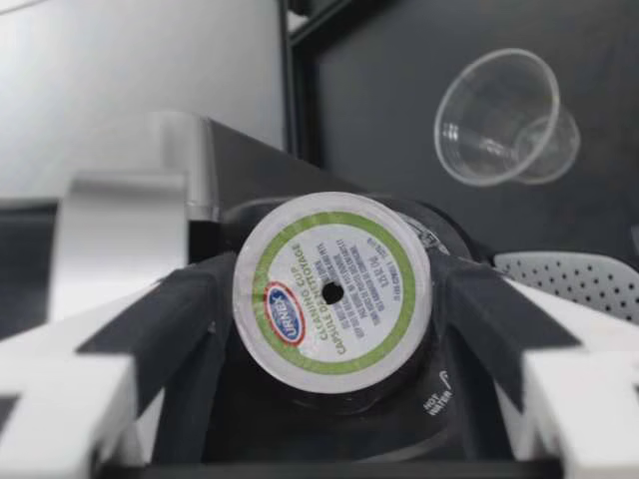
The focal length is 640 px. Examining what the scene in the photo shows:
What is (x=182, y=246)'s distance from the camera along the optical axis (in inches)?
6.96

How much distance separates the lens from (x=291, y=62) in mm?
766

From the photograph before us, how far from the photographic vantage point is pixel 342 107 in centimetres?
70.3

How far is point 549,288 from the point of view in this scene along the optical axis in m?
0.44

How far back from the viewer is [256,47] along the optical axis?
2.460ft

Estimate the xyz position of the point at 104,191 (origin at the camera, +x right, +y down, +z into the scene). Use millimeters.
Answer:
(-67, -13, 181)

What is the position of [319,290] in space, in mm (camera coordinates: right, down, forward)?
(-4, 11, 129)

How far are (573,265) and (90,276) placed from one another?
13.47 inches

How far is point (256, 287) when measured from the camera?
0.13 m

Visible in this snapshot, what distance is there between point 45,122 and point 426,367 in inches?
19.40

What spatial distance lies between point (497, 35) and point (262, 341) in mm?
499

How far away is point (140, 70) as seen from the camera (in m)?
0.65

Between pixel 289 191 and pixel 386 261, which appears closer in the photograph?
pixel 386 261

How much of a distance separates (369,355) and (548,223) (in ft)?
1.29

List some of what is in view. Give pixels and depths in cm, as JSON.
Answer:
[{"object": "capsule", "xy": [333, 289], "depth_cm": 13.0}]

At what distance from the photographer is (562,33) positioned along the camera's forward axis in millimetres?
507

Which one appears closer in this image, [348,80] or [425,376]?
[425,376]

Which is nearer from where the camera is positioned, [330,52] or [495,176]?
[495,176]
